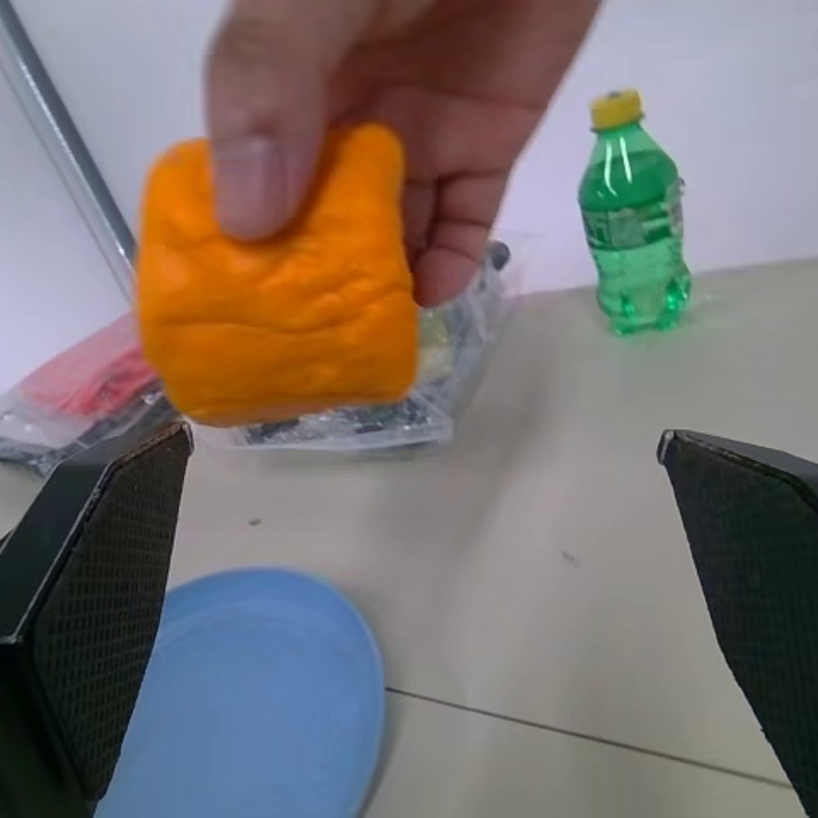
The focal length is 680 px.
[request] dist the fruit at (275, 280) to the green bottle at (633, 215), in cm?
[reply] 42.5 centimetres
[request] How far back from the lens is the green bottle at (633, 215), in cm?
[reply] 46.7 centimetres
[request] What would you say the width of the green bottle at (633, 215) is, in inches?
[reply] 2.7 inches
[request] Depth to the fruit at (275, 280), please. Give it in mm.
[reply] 126 millimetres
